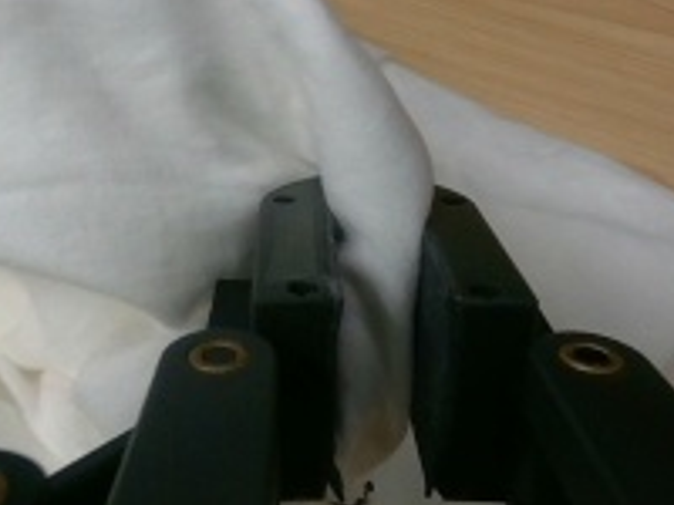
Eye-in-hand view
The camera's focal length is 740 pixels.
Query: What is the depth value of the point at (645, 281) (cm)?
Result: roughly 17.2 cm
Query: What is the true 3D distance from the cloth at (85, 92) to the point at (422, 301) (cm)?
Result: roughly 5.4 cm
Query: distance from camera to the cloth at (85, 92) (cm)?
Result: roughly 9.8 cm
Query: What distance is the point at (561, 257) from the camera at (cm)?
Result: roughly 17.7 cm
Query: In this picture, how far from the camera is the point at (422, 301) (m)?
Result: roughly 0.088 m
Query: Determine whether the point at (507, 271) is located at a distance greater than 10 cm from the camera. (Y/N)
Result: N
